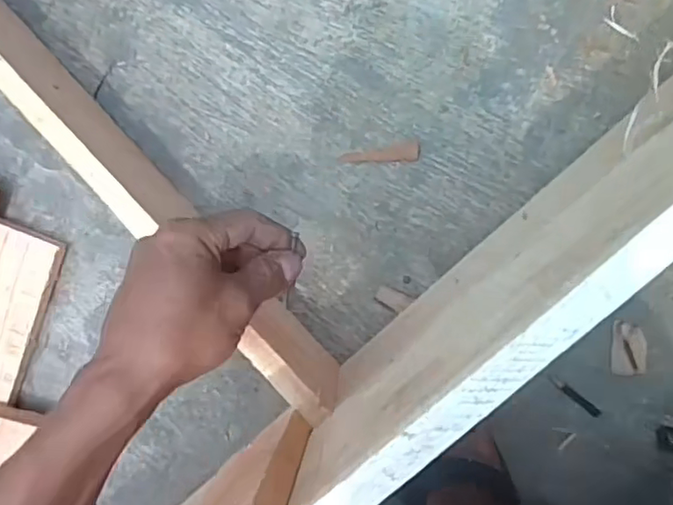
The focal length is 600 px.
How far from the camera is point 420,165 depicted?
0.54 m

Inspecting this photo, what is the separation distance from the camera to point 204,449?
1.858 feet

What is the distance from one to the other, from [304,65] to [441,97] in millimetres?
126

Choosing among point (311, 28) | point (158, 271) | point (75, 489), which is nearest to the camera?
point (75, 489)

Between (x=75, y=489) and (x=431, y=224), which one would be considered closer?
(x=75, y=489)

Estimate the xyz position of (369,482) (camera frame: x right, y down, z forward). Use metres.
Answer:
(0.016, 0.112, 0.290)

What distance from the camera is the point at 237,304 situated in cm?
32.0

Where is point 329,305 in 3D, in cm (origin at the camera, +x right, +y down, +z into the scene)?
(-0.6, 4.9, 55.1)

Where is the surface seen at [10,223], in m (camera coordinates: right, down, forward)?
(-0.296, -0.027, 0.541)

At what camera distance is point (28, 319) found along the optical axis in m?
0.54

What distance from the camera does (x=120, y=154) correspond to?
0.47 m

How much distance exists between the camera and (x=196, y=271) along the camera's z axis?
30.7 cm

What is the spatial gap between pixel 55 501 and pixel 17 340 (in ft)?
1.05

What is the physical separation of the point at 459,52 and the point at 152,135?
0.28m

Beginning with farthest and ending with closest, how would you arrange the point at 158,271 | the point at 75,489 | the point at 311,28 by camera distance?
the point at 311,28 → the point at 158,271 → the point at 75,489

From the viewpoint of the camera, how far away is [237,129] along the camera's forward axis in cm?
54.2

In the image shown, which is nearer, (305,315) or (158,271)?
(158,271)

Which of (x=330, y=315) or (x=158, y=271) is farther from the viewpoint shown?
(x=330, y=315)

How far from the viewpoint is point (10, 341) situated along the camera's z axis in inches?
21.18

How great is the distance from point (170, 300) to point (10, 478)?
0.337ft

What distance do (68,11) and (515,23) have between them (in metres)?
0.40

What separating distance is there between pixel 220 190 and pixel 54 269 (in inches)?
6.56

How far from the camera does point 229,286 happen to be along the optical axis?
12.60 inches
